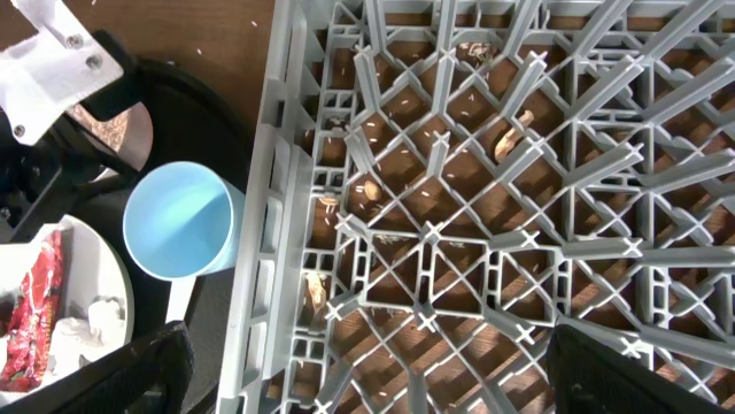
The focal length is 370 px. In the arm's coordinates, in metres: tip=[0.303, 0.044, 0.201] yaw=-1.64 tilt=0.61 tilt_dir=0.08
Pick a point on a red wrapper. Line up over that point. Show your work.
Red wrapper: at (35, 314)
Spot straight below the gripper: (393, 296)
Gap right in the image ≈ -0.304 m
Gap up in the image ≈ -0.018 m
Image right, in the arm's axes = (cos(yaw), sin(yaw)) = (cos(-1.64), sin(-1.64)) = (-0.069, -0.998)
Image up, in the arm's axes = (-sin(yaw), cos(yaw)) = (0.998, -0.069)
Move = gap right × image right + gap up × image up = -0.304 × (-0.069, -0.998) + (-0.018) × (0.998, -0.069) = (0.003, 0.305) m
New position = tip + move = (0.303, 0.044) + (0.003, 0.305) = (0.306, 0.349) m
Distance to move = √(0.003² + 0.305²) = 0.305 m
Lined up before moving (within 0.02 m)? 0.305 ≥ 0.02, so no
